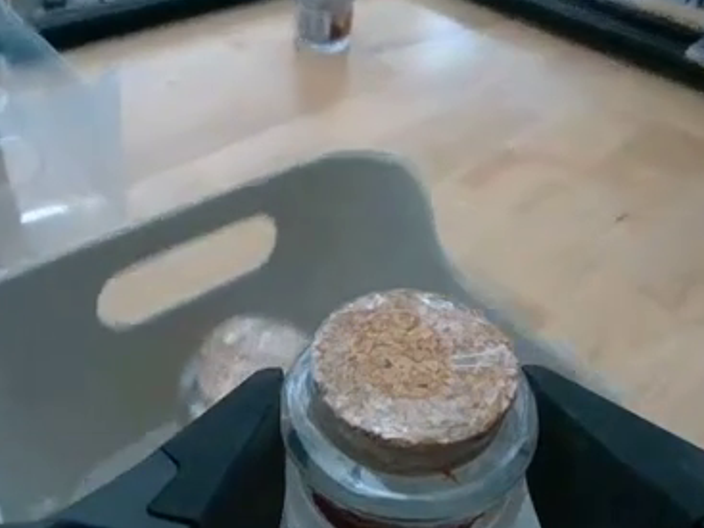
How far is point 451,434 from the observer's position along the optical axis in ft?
0.26

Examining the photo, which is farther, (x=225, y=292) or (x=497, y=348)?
(x=225, y=292)

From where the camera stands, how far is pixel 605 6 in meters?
0.52

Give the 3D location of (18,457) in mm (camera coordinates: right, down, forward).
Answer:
(-87, 50, 156)

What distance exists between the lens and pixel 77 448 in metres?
0.18

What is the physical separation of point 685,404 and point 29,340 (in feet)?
0.75

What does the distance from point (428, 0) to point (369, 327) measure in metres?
0.51

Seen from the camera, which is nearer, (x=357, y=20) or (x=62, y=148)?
(x=62, y=148)

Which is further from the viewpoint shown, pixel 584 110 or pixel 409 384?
pixel 584 110

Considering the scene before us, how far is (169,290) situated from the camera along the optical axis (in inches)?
9.98

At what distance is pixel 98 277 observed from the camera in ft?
0.54

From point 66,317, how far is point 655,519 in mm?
146

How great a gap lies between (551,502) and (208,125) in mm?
312

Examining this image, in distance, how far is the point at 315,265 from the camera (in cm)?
22.3

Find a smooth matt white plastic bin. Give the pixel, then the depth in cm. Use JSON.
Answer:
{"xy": [81, 373], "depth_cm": 17.0}

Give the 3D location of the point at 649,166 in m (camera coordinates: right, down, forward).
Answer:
(0.174, -0.057, 0.371)

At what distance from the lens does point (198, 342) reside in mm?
199

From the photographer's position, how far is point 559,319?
0.873ft

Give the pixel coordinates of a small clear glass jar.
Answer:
(407, 477)
